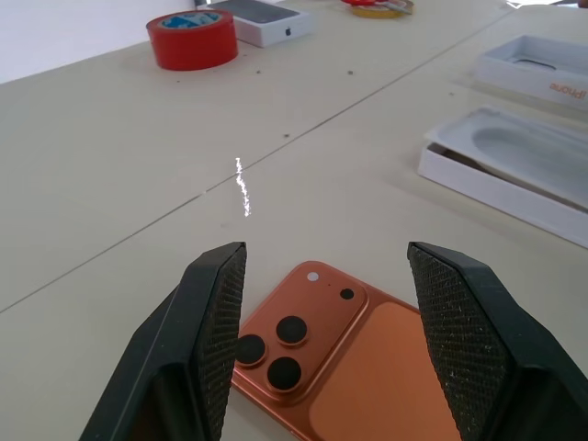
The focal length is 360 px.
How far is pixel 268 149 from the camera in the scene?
30.3 cm

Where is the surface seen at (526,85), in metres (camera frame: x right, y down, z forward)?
(0.231, -0.135, 0.354)

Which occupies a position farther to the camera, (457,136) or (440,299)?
(457,136)

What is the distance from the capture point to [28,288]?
0.674 ft

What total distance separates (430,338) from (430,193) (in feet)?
0.579

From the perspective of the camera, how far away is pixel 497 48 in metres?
0.386

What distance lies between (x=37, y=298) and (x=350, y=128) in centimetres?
26.0

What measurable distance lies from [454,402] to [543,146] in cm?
25.6

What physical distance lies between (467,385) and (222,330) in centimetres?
5.0

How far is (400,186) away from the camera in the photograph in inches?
10.08

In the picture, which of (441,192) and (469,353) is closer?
(469,353)

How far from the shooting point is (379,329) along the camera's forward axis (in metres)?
0.164

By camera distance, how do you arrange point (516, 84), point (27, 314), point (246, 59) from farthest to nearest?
point (246, 59)
point (516, 84)
point (27, 314)

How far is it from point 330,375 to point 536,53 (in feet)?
1.466

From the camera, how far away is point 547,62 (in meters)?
0.401

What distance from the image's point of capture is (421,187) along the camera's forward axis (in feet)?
0.833

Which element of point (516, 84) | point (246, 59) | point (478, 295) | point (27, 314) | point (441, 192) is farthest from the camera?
point (246, 59)

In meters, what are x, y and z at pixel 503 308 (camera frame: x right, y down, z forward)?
(0.039, 0.016, 0.066)

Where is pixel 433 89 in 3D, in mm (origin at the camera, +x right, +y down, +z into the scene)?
(144, -137, 372)

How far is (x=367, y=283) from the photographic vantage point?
194mm

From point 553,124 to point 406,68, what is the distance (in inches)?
6.70

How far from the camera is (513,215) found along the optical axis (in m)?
0.227

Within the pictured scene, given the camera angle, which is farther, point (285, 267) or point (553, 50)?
point (553, 50)
